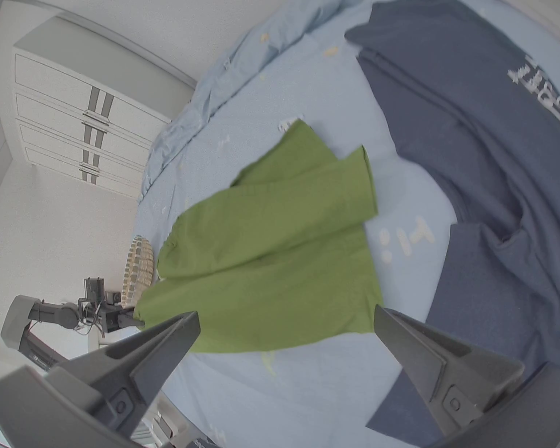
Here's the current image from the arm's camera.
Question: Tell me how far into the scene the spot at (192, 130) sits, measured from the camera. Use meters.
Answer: I'd estimate 0.649 meters.

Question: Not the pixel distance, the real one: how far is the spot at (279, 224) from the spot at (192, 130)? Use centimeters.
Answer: About 66.0 centimeters apart.

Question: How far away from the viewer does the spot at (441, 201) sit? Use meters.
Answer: I'd say 0.135 meters.

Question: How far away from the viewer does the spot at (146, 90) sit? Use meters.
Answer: 1.005 meters from the camera.

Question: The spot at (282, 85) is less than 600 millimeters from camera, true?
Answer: yes

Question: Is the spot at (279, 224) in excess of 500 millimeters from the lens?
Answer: no

